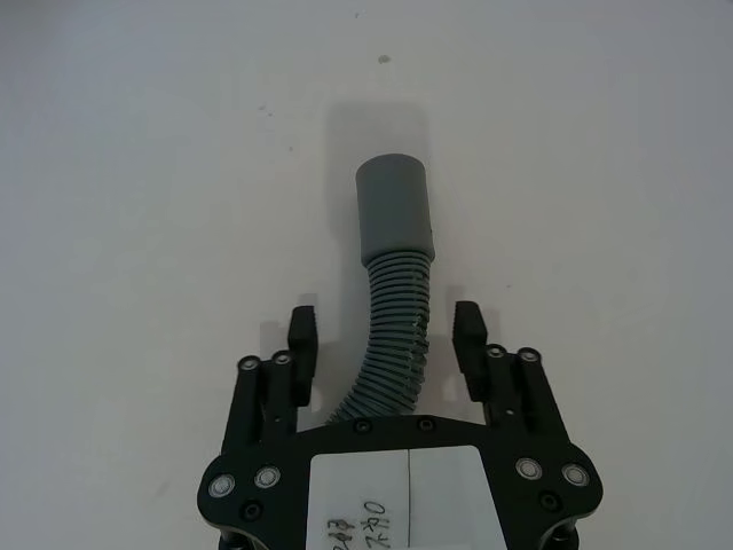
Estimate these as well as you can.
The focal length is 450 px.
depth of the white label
101 millimeters.

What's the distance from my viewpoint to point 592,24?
212 millimeters.

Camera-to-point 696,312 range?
177 millimeters.

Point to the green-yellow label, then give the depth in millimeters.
No green-yellow label in this image.

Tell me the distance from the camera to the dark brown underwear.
No dark brown underwear in view.

